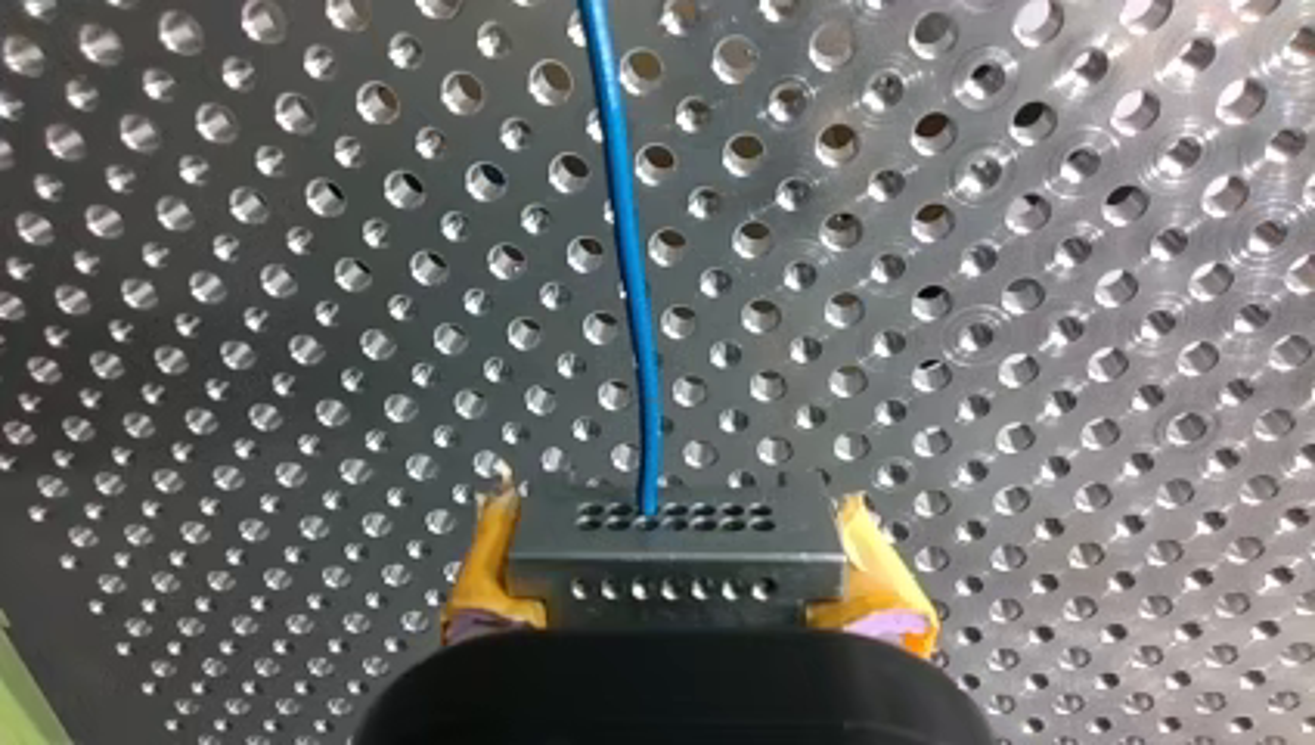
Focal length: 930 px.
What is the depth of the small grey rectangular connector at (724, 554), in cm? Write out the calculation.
True span ≈ 4.3 cm
Endpoints: (510, 554), (842, 554)
Apparent span = 842 - 510 = 332 px
Distance from the camera = focal length * true span / apparent span = 930 * 4.3 / 332 = 12.0 cm
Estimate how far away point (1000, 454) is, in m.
0.241
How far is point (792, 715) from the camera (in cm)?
8.0
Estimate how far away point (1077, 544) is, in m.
0.254
